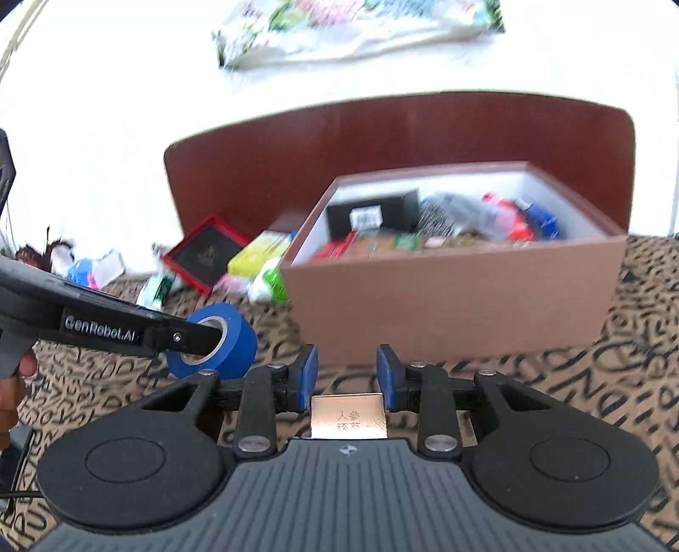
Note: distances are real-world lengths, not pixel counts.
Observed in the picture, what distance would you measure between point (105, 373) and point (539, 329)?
52.1cm

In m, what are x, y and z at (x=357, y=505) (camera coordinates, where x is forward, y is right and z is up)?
(0.041, 0.001, -0.037)

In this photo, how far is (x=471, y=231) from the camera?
325 millimetres

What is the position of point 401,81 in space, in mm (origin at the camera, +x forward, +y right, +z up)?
(423, 82, 302)

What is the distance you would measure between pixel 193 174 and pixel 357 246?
0.400 m

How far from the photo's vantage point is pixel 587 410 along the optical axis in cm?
19.1

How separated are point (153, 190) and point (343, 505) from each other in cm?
68.6

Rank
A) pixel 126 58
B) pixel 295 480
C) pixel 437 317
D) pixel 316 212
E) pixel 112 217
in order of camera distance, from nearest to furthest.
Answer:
pixel 295 480 → pixel 437 317 → pixel 316 212 → pixel 126 58 → pixel 112 217

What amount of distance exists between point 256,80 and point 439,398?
1.775ft

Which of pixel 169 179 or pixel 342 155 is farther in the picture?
pixel 169 179

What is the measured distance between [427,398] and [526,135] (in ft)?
1.570

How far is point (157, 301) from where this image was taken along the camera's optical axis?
433 mm

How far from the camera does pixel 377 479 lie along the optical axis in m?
0.048

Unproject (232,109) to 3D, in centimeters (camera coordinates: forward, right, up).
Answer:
(46.8, -20.0, 28.7)

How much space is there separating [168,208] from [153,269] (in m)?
0.172

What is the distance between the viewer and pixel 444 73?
1.335ft

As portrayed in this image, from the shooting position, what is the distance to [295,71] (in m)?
0.429

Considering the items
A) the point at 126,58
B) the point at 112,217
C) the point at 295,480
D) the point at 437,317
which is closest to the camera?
the point at 295,480

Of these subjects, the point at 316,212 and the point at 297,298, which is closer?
the point at 297,298

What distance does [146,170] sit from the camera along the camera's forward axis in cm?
53.2

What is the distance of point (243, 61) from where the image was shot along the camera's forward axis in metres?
0.399

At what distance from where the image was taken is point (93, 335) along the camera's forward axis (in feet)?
0.299
